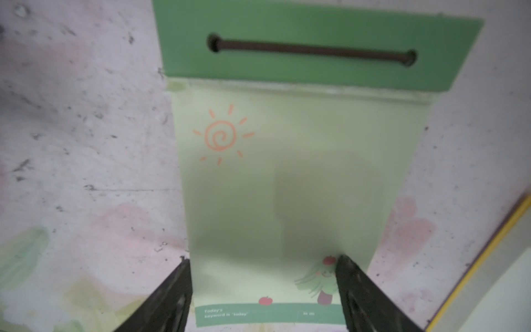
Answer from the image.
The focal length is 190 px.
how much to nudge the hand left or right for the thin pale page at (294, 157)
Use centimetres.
Right 1.1 cm.

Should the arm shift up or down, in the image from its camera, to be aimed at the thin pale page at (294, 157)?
Up.

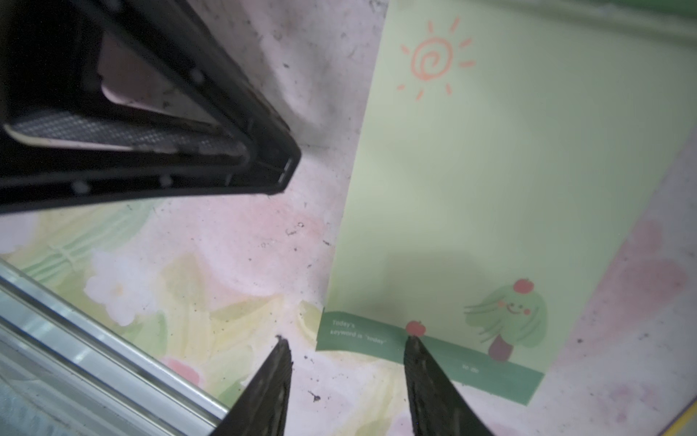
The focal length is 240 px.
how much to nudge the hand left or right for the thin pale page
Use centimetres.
Right 5.6 cm.

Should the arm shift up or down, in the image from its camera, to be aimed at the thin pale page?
Up.

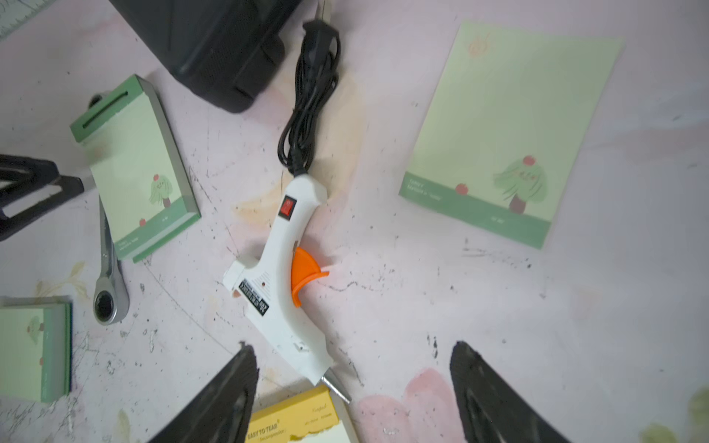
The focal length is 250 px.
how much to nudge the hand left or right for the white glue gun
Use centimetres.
Left 5.9 cm.

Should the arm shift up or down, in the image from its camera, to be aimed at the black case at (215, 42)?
Up.

